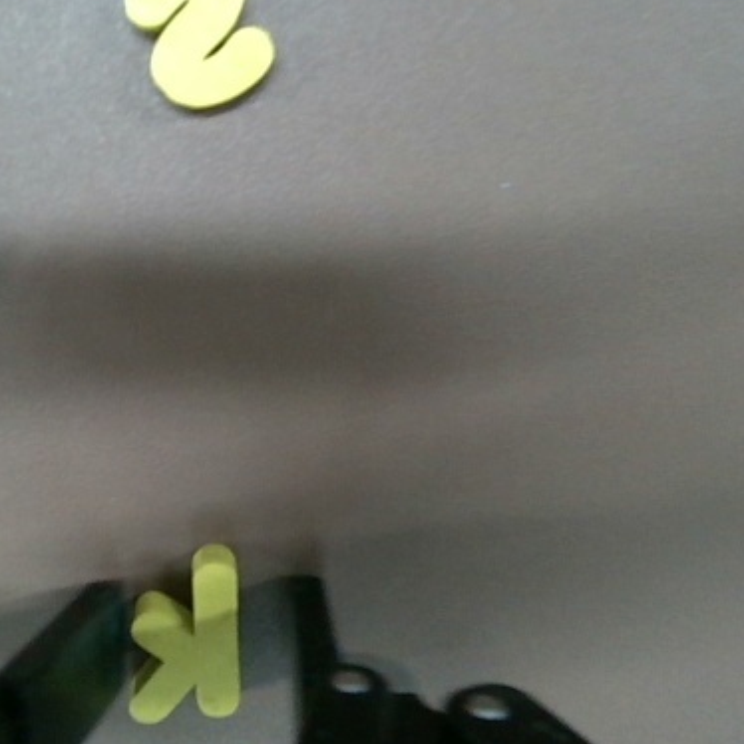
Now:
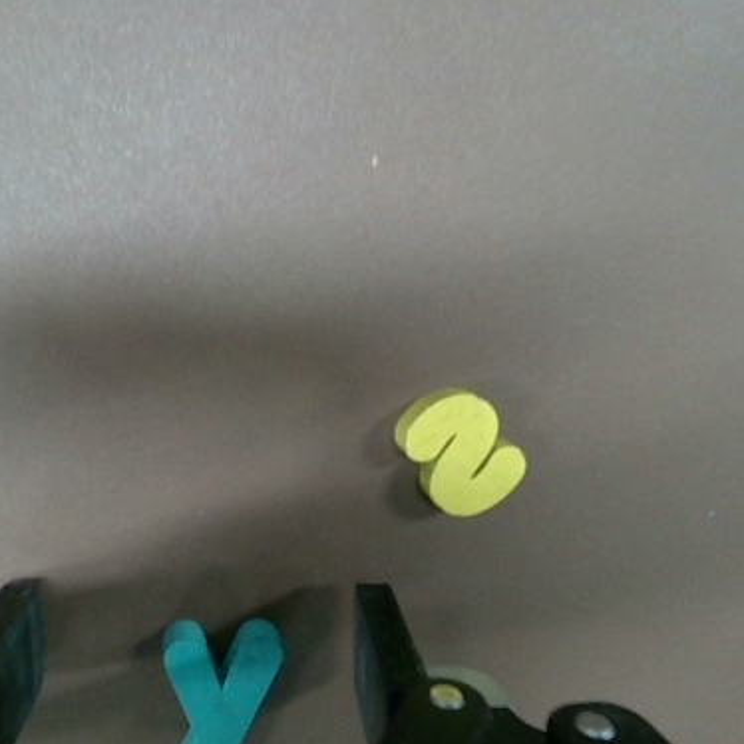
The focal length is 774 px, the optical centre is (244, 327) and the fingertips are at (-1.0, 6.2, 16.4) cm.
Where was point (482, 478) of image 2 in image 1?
[219, 60]
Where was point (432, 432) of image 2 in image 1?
out of view
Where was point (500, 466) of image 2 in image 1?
[242, 49]
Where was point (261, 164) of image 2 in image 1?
out of view
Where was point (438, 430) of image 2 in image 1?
out of view
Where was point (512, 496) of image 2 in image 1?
[257, 93]
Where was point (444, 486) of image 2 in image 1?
[171, 64]
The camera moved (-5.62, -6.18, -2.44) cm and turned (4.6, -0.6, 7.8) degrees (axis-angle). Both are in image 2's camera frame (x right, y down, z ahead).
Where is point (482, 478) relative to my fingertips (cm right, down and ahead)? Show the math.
In image 1: (219, 60)
Lens distortion: small
Without the rotation = (219, 60) rotated by (-4.6, 0.6, -7.8) degrees = (197, 133)
Parallax in y = 133 - 478 = -345 px
Pixels from centre = 133 - 327 = -194 px
Depth = (focal length × move down - pixels from centre × move ahead) / parallax = (774 × (-6.18) - (-194) × (-2.44)) / (-345) = (-4783.32 - 473.36) / (-345) = -5256.68 / (-345) = 15.2 cm
Right of the camera = (x - centre x) × depth / focal length = (482 - 244) × 15.2 / 774 = 4.7 cm
Down from the camera = (y - centre y) × depth / focal length = (478 - 327) × 15.2 / 774 = 3.0 cm
From the fingertips = (right, down, depth) - fingertips = (4.7, 3.0, 15.2) - (-1.0, 6.2, 16.4) = (5.7, -3.2, -1.2) cm
Is that point where the fingertips would close? no
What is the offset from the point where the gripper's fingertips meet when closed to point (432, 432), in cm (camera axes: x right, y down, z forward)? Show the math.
In image 1: out of view, so can't triangulate
Depth by eye ≈ 15.0 cm
Right of the camera = (x - centre x) × depth / focal length = (432 - 244) × 15.0 / 774 = 3.6 cm
Down from the camera = (y - centre y) × depth / focal length = (432 - 327) × 15.0 / 774 = 2.0 cm
From the fingertips = (right, down, depth) - fingertips = (3.6, 2.0, 15.0) - (-1.0, 6.2, 16.4) = (4.6, -4.2, -1.4) cm
Is that point where the fingertips would close? no
